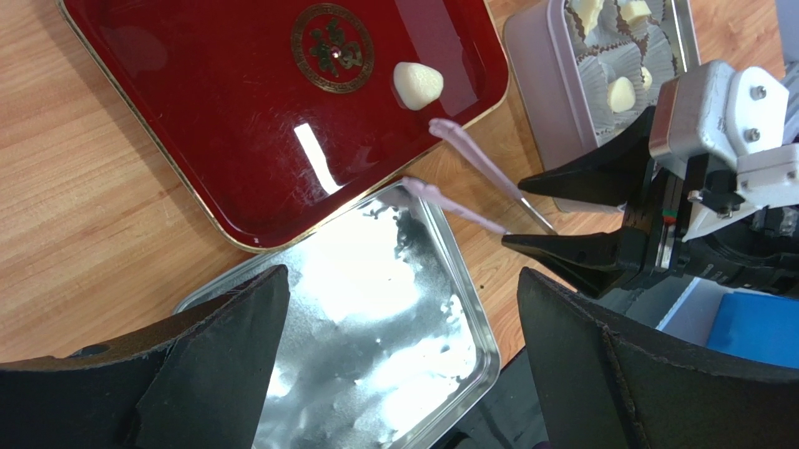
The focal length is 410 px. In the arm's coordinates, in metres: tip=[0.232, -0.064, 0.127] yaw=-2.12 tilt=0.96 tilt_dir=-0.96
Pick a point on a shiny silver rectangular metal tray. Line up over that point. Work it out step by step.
Shiny silver rectangular metal tray: pixel (387, 365)
Where the gripper would land: (309, 254)
Gap right in the picture ≈ 0.056 m
Gap up in the picture ≈ -0.080 m
Picture right, in the arm's axes = (cos(yaw), sin(yaw)) = (cos(-2.12), sin(-2.12)) = (-0.522, -0.853)
Picture up, in the arm's axes = (-sin(yaw), cos(yaw)) = (0.853, -0.522)
Move = gap right × picture right + gap up × picture up = 0.056 × (-0.522, -0.853) + (-0.080) × (0.853, -0.522) = (-0.097, -0.006) m
Goal = tip + move = (0.232, -0.064) + (-0.097, -0.006) = (0.135, -0.070) m
Length of the move = √((-0.097)² + (-0.006)²) = 0.097 m
Lined up before moving (within 0.02 m)? 0.097 ≥ 0.02, so no
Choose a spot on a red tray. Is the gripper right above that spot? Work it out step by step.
Red tray: pixel (253, 83)
Where the gripper would land: (309, 254)
Gap right in the picture ≈ -0.034 m
Gap up in the picture ≈ 0.100 m
Picture right, in the arm's axes = (cos(yaw), sin(yaw)) = (cos(-2.12), sin(-2.12)) = (-0.522, -0.853)
Picture up, in the arm's axes = (-sin(yaw), cos(yaw)) = (0.853, -0.522)
Move = gap right × picture right + gap up × picture up = -0.034 × (-0.522, -0.853) + 0.100 × (0.853, -0.522) = (0.103, -0.023) m
Goal = tip + move = (0.232, -0.064) + (0.103, -0.023) = (0.335, -0.087) m
Length of the move = √(0.103² + (-0.023)²) = 0.106 m
Lined up (within 0.02 m)? 0.106 ≥ 0.02, so no
